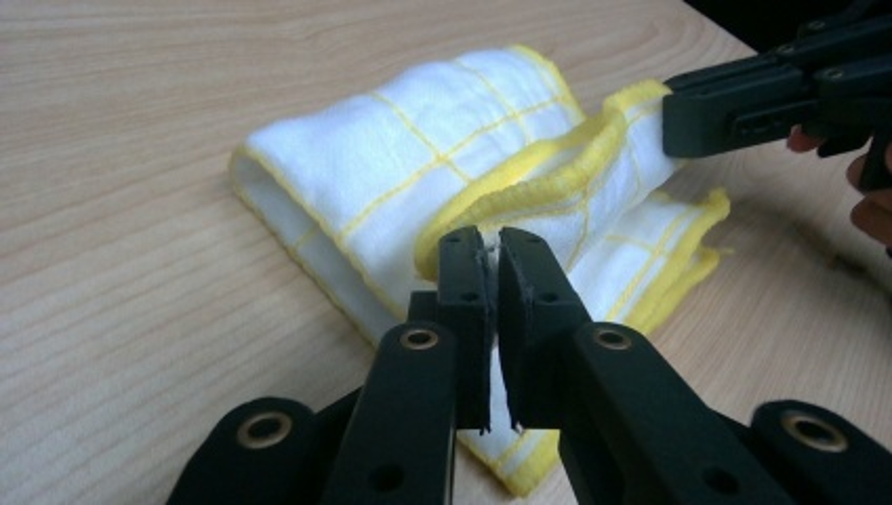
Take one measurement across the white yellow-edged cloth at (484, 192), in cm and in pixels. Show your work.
Physical span ≈ 13.8 cm
Edges: (248, 202), (657, 186)
Apparent span = √((657 - 248)² + (202 - 186)²) = 409 px
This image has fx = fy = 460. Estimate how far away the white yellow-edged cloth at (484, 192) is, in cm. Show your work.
Depth = focal length · physical span / apparent span = 460 · 13.8 / 409 = 15.5 cm
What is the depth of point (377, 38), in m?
0.22
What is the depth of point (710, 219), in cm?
17.3
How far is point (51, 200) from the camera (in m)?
0.13
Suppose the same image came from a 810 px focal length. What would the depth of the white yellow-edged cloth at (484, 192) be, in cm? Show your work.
Depth = focal length · physical span / apparent span = 810 · 13.8 / 409 = 27.3 cm
